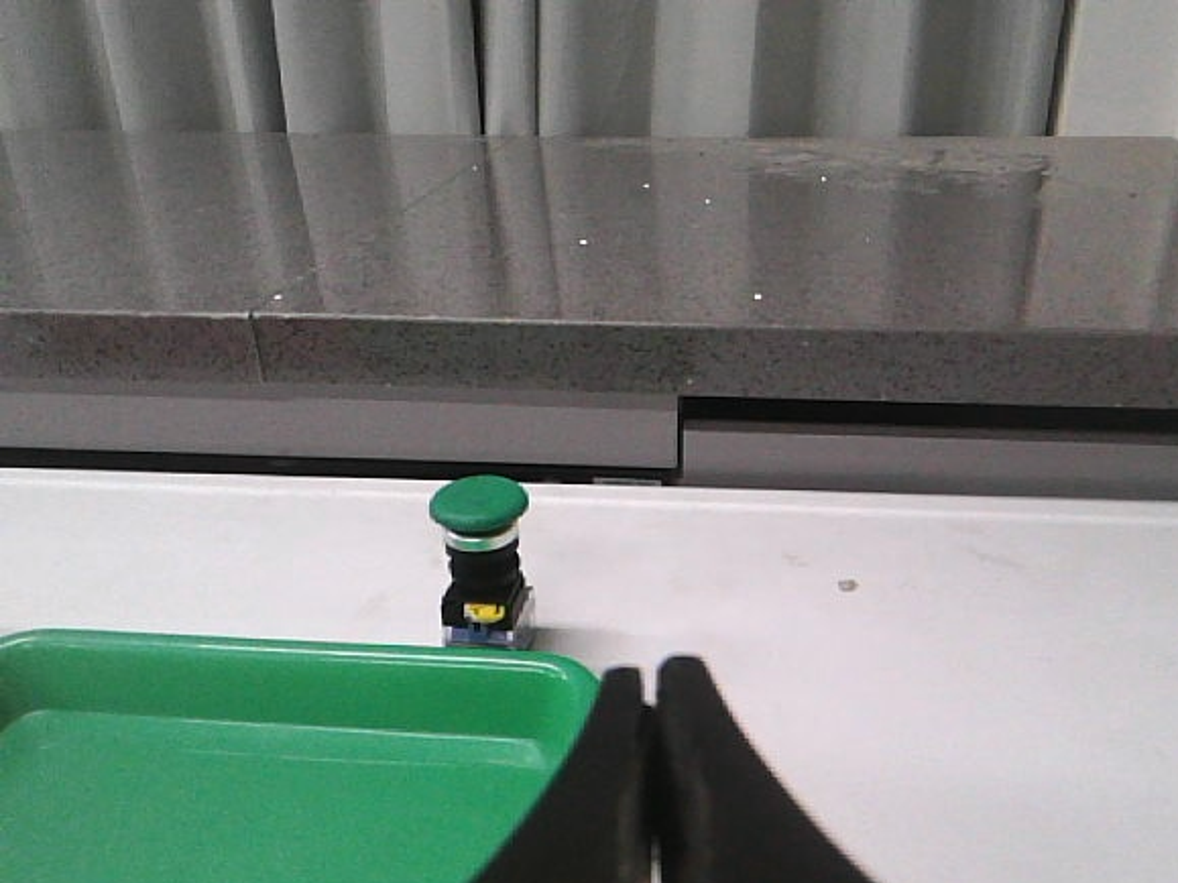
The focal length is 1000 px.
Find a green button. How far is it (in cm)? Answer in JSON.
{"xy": [481, 503], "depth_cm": 38.6}
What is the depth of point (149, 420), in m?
0.572
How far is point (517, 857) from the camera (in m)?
0.075
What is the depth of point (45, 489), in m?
0.566
